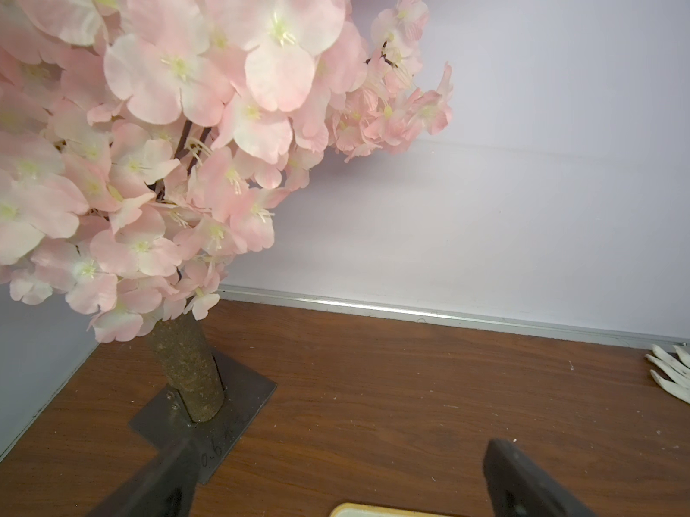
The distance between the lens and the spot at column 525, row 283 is twenty inches.
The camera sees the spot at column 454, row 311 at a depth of twenty-two inches.
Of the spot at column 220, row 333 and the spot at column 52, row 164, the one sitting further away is the spot at column 220, row 333.
